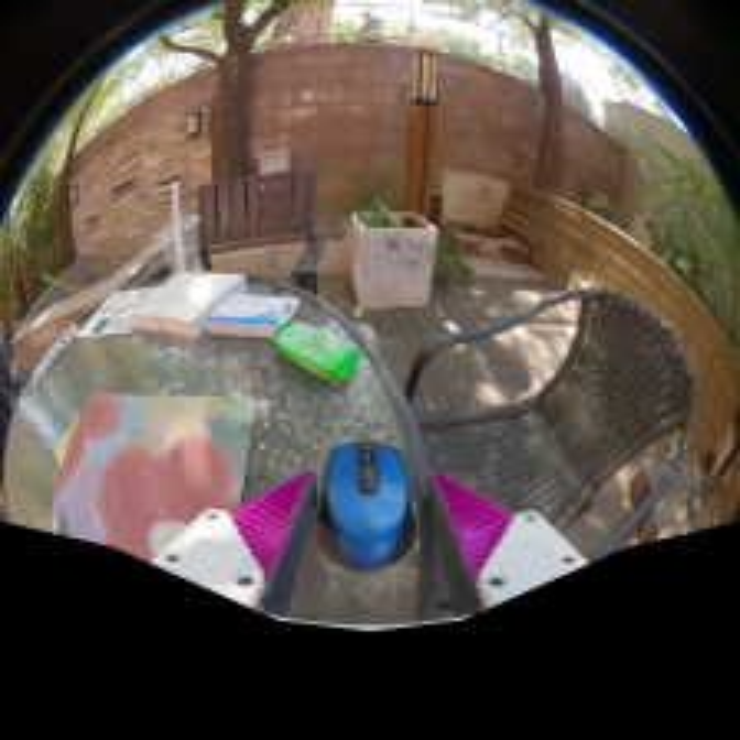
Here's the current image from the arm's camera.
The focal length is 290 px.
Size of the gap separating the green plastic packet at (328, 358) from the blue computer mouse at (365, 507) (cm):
8.2 centimeters
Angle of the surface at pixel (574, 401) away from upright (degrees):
14°
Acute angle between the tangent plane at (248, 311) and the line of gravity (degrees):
88°
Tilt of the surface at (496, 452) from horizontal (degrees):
2°
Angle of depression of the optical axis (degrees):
45°
